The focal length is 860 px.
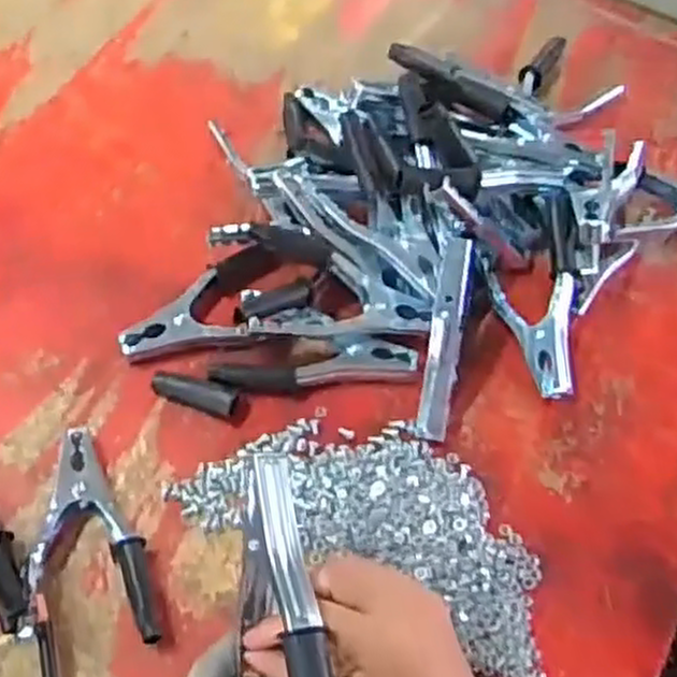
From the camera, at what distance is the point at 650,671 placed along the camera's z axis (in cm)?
55.2

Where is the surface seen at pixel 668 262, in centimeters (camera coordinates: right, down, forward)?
(27.1, -6.2, 72.7)

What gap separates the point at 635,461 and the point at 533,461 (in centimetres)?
7.5

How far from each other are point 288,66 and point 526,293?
0.302 meters

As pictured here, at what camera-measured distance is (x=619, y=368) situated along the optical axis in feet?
2.157

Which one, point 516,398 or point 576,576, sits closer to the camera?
point 576,576

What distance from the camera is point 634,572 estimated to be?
581mm

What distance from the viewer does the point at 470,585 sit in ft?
1.808

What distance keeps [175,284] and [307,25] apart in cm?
32.2

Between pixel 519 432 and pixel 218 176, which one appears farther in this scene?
pixel 218 176

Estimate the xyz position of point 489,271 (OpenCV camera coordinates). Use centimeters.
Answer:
(11.6, -5.2, 67.5)

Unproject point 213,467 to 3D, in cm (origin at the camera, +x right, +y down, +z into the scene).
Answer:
(-8.5, 8.7, 57.6)

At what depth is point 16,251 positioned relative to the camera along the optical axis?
0.654 metres

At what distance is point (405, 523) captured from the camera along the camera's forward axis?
1.830ft

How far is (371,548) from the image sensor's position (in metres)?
0.552

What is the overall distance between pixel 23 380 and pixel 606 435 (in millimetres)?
419

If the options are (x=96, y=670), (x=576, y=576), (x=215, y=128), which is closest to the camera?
(x=96, y=670)

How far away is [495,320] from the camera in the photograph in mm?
666

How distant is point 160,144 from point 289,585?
43.4 centimetres

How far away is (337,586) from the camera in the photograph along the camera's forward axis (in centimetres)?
43.2

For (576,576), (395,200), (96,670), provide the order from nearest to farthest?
(96,670)
(576,576)
(395,200)

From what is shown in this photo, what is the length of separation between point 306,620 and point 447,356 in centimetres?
24.3

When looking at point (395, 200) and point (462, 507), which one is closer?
point (462, 507)
